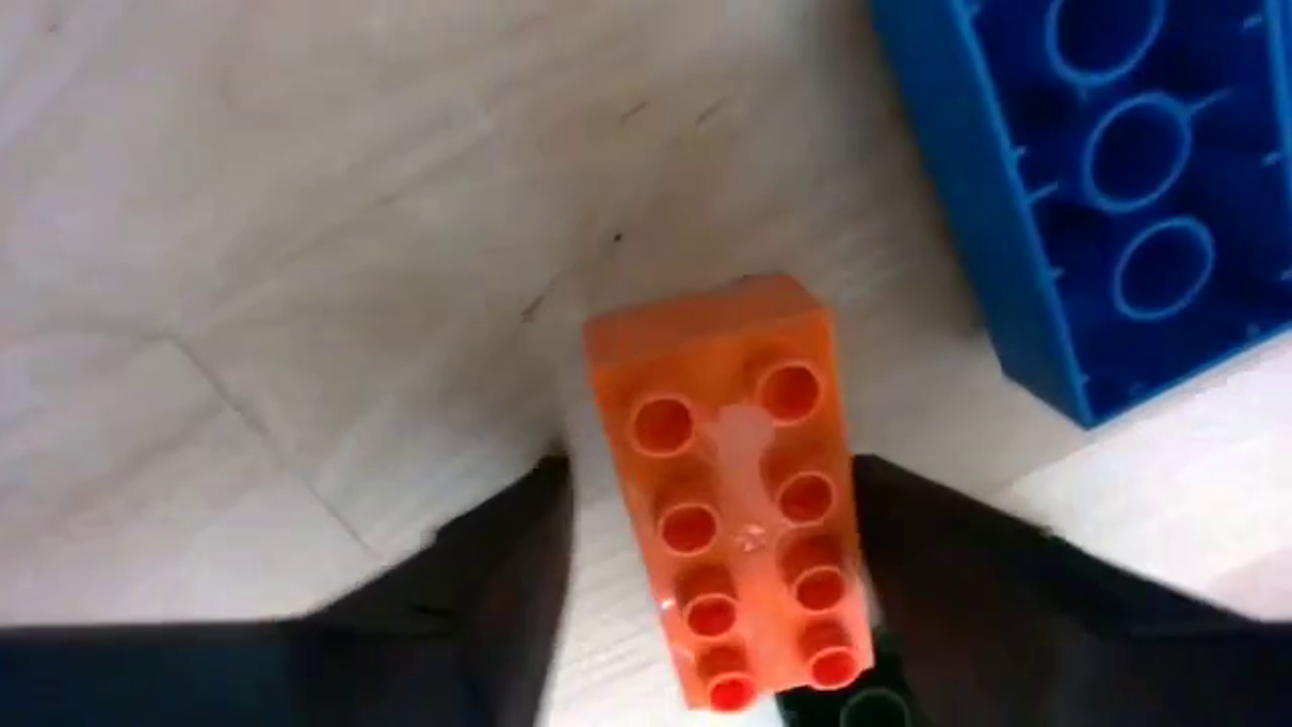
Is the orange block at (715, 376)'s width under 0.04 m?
yes
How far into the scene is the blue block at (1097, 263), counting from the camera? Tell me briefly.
It's 0.075 m away.
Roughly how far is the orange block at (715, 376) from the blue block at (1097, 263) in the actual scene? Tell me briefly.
About 0.046 m.
